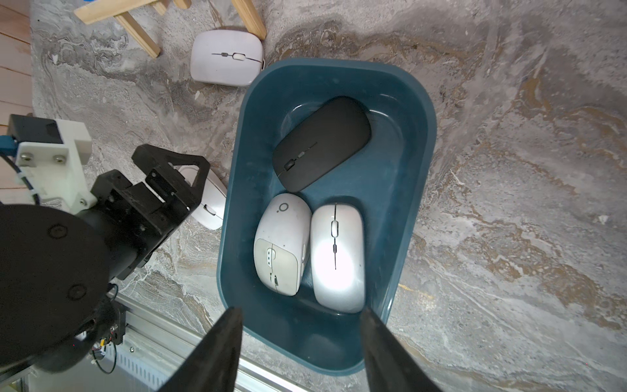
sideways alignment to the white mouse at <281, 237>:
Left: 2 centimeters
camera-to-white mouse at <281, 237> distance:
23 centimeters
